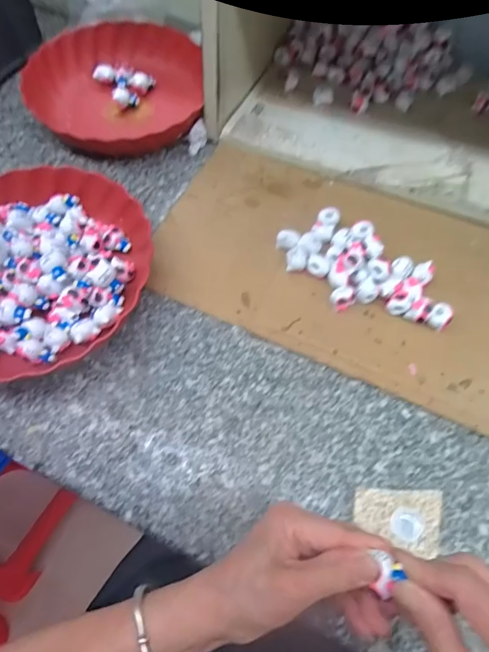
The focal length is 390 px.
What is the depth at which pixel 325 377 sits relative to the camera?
1.287 feet

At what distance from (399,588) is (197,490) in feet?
0.587

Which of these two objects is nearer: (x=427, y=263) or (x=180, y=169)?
(x=427, y=263)

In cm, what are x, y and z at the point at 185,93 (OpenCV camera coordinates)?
(-8.6, -34.0, 56.8)

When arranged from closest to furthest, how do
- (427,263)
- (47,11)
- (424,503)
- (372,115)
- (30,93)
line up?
(424,503)
(427,263)
(30,93)
(372,115)
(47,11)

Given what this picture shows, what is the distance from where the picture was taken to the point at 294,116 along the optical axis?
540mm

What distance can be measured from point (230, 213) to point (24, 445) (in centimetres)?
33.1

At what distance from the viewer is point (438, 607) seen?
209mm

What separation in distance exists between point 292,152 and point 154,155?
18.2cm

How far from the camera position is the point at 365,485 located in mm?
349

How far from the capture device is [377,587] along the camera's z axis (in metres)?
0.231

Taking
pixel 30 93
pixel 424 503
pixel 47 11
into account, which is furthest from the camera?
pixel 47 11

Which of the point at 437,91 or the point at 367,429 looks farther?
the point at 437,91

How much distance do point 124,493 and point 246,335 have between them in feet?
0.614

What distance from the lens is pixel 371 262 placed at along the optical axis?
404mm

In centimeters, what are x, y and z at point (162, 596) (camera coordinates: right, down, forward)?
(-5.4, 17.8, 25.6)

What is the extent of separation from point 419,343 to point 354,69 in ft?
1.376

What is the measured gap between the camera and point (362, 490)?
0.342 meters

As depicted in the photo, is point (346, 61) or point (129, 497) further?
point (346, 61)

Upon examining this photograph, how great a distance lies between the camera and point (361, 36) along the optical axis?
57.0 centimetres

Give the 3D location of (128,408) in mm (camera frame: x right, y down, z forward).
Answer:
(-111, 79, 374)

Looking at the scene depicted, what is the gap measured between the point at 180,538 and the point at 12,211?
0.380 metres

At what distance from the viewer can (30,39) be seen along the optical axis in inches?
22.82
